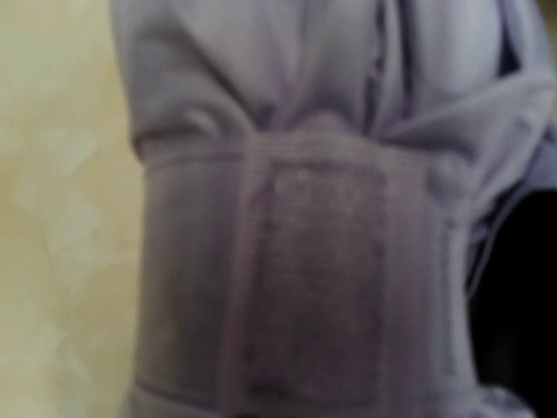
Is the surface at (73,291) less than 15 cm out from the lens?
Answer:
yes
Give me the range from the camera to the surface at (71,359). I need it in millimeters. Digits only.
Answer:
94
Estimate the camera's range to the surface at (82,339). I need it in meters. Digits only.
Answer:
0.096
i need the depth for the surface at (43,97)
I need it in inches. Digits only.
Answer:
3.7
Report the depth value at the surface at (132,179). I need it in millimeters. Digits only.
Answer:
104
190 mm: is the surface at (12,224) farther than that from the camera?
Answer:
no
